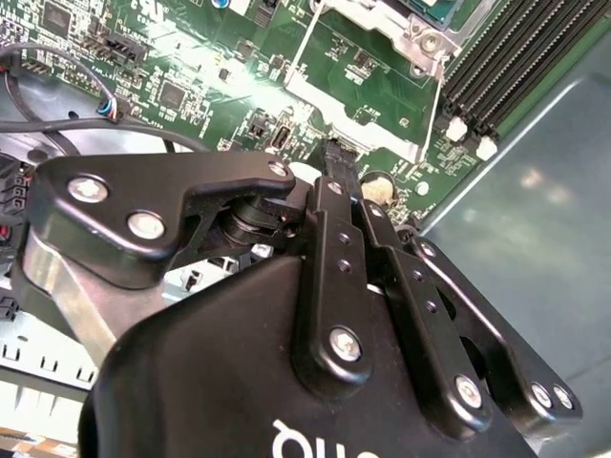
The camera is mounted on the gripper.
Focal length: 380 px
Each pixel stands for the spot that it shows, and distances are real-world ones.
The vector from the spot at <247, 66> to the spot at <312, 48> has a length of 33 millimeters.
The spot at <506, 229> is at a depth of 183 millimeters.
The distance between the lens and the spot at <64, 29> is 178 millimeters.
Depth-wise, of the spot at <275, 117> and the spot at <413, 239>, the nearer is the spot at <413, 239>.
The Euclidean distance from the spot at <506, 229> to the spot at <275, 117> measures 130 millimeters.
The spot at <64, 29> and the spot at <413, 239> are 187 millimeters apart.
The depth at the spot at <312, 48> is 181 millimeters.
